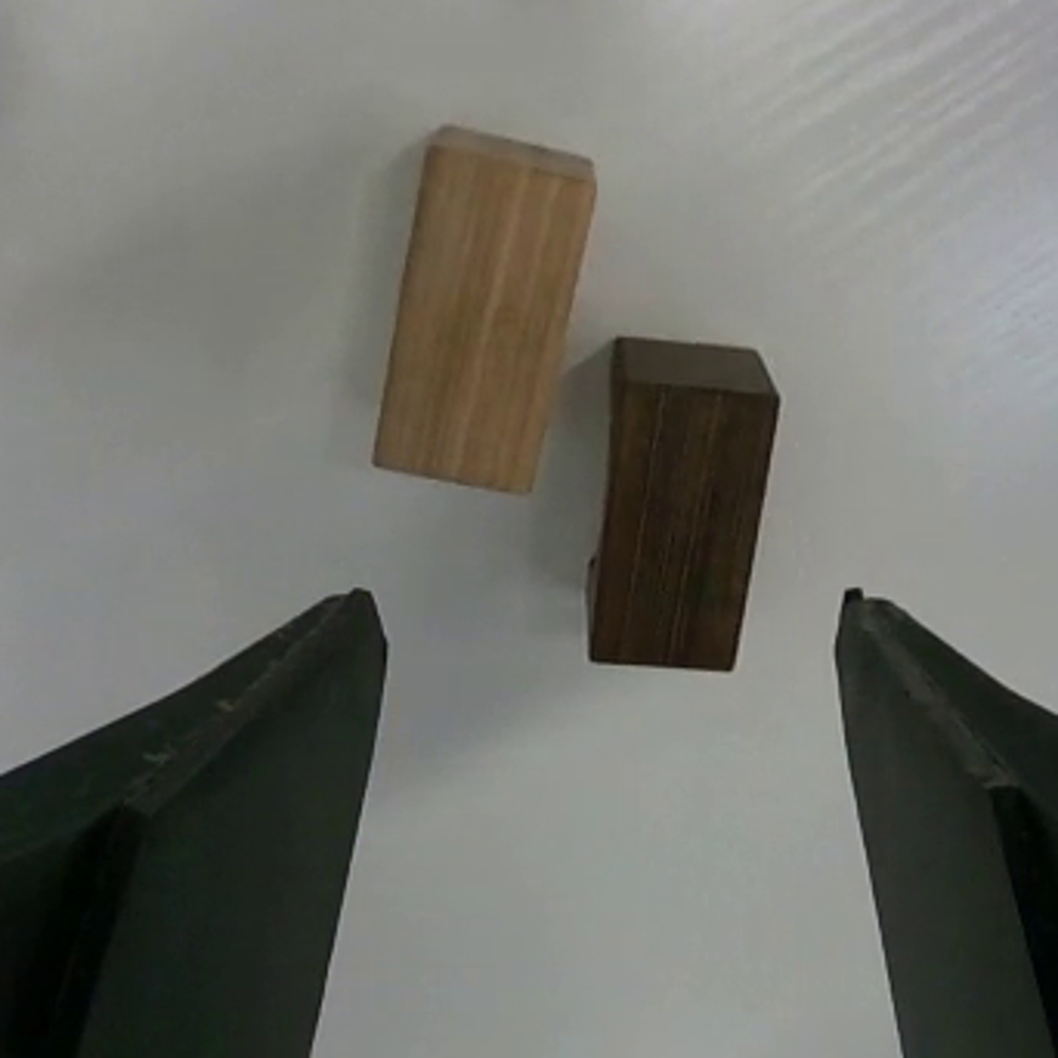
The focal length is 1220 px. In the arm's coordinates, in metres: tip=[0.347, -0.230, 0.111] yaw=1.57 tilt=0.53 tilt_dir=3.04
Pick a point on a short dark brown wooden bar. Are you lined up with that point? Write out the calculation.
Short dark brown wooden bar: at (685, 502)
Where the gripper would land: (592, 384)
Gap right in the image ≈ 0.016 m
Gap up in the image ≈ -0.015 m
Image right, in the arm's axes = (cos(yaw), sin(yaw)) = (cos(1.57), sin(1.57)) = (0.001, 1.000)
Image up, in the arm's axes = (-sin(yaw), cos(yaw)) = (-1.000, 0.001)
Move = gap right * image right + gap up * image up = 0.016 * (0.001, 1.000) + (-0.015) * (-1.000, 0.001) = (0.015, 0.016) m
Target = tip + move = (0.347, -0.230) + (0.015, 0.016) = (0.362, -0.214) m
Length of the move = sqrt(0.015^2 + 0.016^2) = 0.022 m
Lined up (within 0.02 m)? 0.022 >= 0.02, so no
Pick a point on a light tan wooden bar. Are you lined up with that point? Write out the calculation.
Light tan wooden bar: at (484, 307)
Where the gripper would land: (592, 384)
Gap right in the image ≈ -0.019 m
Gap up in the image ≈ 0.023 m
Image right, in the arm's axes = (cos(yaw), sin(yaw)) = (cos(1.57), sin(1.57)) = (0.001, 1.000)
Image up, in the arm's axes = (-sin(yaw), cos(yaw)) = (-1.000, 0.001)
Move = gap right * image right + gap up * image up = -0.019 * (0.001, 1.000) + 0.023 * (-1.000, 0.001) = (-0.023, -0.019) m
Target = tip + move = (0.347, -0.230) + (-0.023, -0.019) = (0.324, -0.249) m
Length of the move = sqrt((-0.023)^2 + (-0.019)^2) = 0.030 m
Lined up (within 0.02 m)? 0.030 >= 0.02, so no
